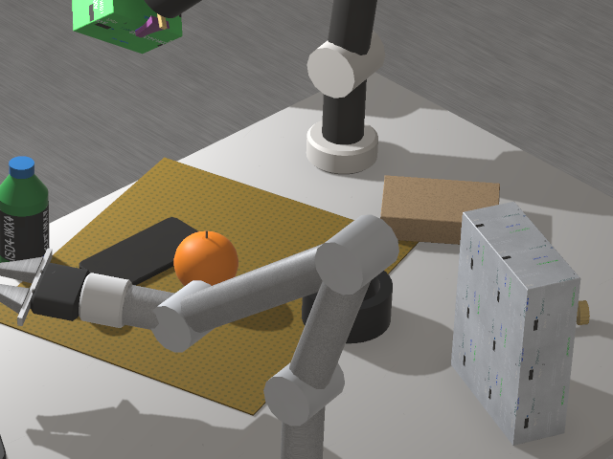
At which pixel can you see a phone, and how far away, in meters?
(141, 252), 3.485 meters

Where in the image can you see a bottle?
[23, 213]

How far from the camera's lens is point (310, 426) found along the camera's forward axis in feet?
9.92

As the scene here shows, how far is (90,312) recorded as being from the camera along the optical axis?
3226 millimetres

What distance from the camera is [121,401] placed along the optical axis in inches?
128.18

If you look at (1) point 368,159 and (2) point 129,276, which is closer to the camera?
(2) point 129,276

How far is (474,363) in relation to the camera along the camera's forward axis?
3.27 m

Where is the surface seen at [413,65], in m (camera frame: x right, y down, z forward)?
(0.192, -0.295, 5.180)

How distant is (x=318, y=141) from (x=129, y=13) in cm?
30.1

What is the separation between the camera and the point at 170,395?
10.721 feet

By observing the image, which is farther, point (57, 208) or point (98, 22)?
point (57, 208)

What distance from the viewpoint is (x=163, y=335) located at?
3225 mm

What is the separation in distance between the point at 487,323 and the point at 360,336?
20.0cm

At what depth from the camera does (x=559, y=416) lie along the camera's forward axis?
10.549 ft

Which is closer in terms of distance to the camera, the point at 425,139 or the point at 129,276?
the point at 129,276

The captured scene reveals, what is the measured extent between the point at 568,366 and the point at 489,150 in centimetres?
60.4

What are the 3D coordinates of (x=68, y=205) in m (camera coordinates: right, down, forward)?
(-0.393, -0.040, 4.764)

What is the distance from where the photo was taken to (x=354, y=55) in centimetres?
358.2

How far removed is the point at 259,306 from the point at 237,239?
18.90 inches
